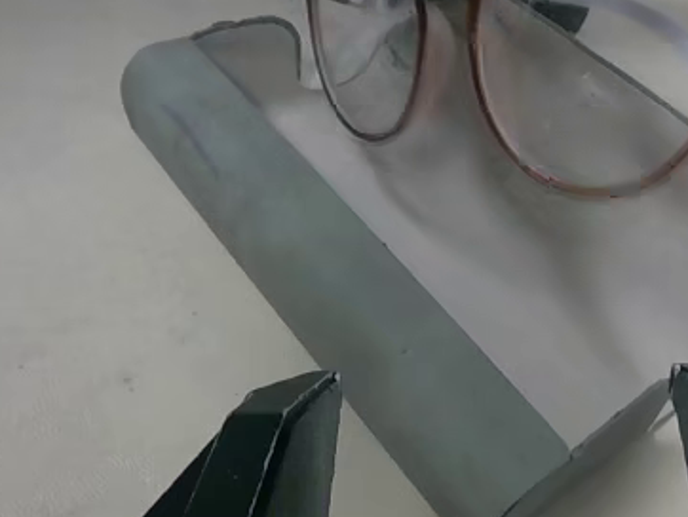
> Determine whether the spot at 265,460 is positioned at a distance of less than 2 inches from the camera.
nope
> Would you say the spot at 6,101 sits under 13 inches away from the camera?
yep
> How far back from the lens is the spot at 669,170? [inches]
6.8
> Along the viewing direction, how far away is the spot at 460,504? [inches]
5.4
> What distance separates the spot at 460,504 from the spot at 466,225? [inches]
3.5
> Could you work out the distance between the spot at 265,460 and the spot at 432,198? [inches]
5.7
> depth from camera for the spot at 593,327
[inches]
7.3
